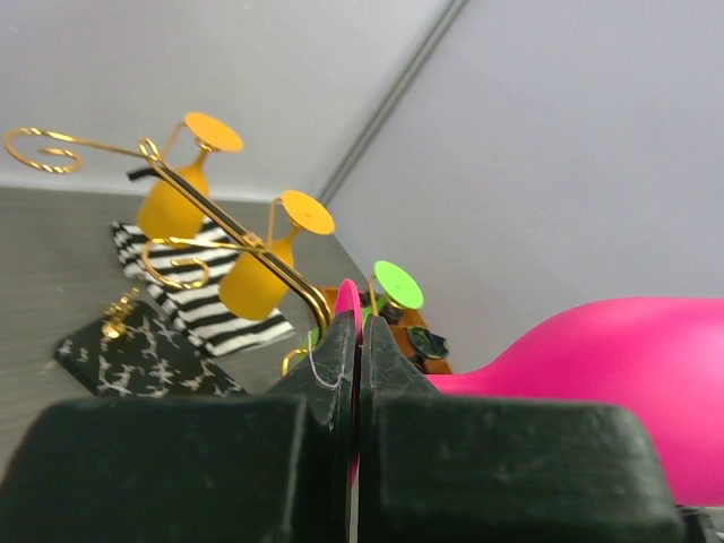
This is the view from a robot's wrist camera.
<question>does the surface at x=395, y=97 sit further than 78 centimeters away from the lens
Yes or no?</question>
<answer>yes</answer>
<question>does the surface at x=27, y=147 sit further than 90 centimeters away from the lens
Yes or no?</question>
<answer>no</answer>
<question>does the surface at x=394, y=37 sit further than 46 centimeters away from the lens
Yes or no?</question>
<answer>yes</answer>
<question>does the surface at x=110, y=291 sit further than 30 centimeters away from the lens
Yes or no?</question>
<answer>yes</answer>
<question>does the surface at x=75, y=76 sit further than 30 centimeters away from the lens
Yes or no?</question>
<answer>yes</answer>
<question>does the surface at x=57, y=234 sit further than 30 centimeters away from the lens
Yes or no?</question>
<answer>yes</answer>
